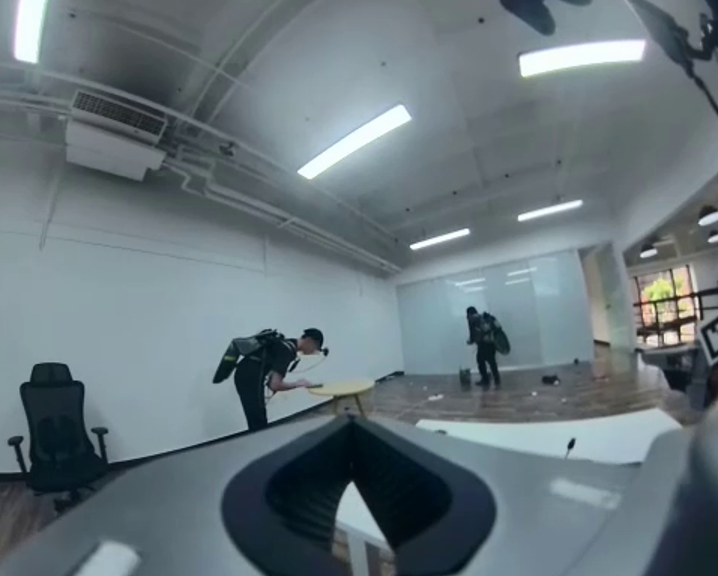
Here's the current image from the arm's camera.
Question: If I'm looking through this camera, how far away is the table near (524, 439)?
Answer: 0.50 meters

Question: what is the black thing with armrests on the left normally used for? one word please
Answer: sitting

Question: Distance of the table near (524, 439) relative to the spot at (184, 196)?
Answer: 3.17 meters

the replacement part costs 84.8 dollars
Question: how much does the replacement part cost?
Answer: the replacement part costs 84.8 dollars.

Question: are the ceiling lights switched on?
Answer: yes, they're on

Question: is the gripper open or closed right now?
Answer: it looks open at the near end, with the tips together

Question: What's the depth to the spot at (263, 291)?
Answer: 2.67 meters

